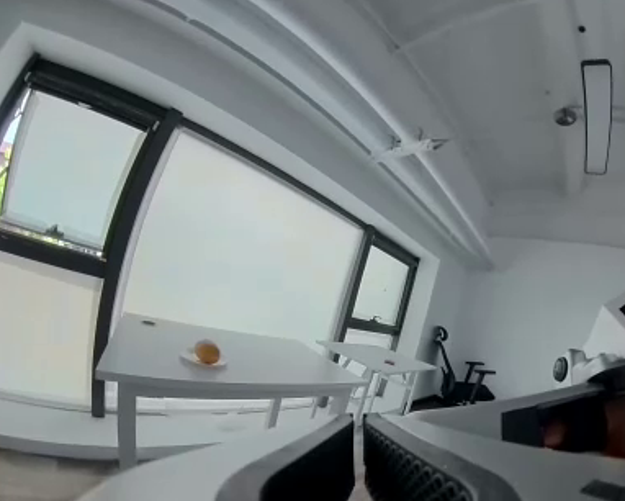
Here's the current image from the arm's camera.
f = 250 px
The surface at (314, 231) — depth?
Roughly 1.72 m.
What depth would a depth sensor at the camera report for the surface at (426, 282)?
Roughly 2.15 m.
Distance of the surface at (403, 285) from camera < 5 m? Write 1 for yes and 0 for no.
1
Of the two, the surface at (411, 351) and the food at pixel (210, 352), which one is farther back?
The surface at (411, 351).
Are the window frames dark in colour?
Yes, they are dark.
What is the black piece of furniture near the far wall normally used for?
It is normally used for sitting on, for example while working at a desk.
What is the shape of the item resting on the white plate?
It is roughly round.
